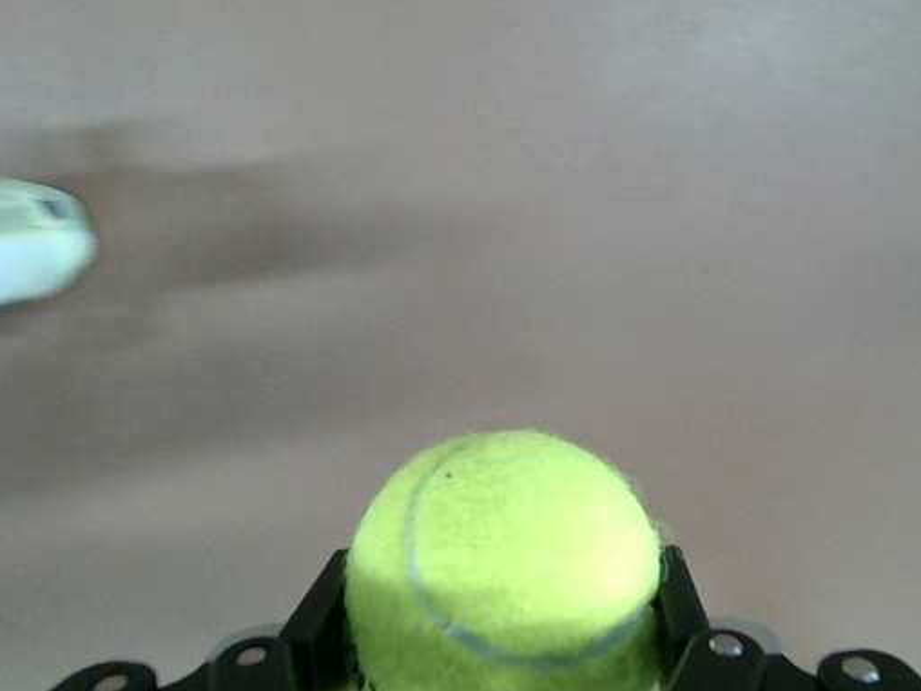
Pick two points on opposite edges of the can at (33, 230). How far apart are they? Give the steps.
True size ≈ 6.7 cm
Edges: (33, 184), (33, 298)
Apparent size = 298 − 184 = 114 px
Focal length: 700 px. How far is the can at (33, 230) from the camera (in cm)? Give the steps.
Distance from the camera = focal length × true size / apparent size = 700 × 6.7 / 114 = 41.1 cm
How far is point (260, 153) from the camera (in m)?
0.46
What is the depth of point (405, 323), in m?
0.49
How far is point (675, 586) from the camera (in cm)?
13.6
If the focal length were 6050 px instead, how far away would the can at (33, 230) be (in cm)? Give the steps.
Distance from the camera = focal length × true size / apparent size = 6050 × 6.7 / 114 = 355.6 cm
